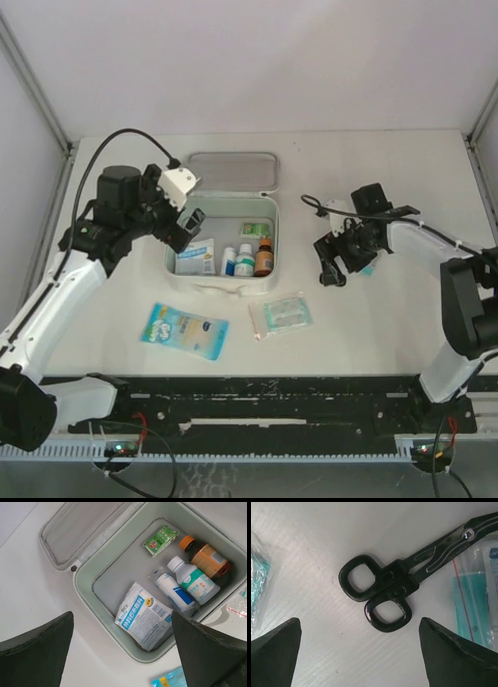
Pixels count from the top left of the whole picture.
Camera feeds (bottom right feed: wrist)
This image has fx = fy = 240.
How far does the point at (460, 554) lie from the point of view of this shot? Approximately 15.3 cm.
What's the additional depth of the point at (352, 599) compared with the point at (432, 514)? Approximately 3.3 cm.
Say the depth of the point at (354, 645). Approximately 19.7 cm.
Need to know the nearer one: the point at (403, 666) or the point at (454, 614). The point at (454, 614).
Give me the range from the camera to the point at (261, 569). Approximately 18.5 cm.
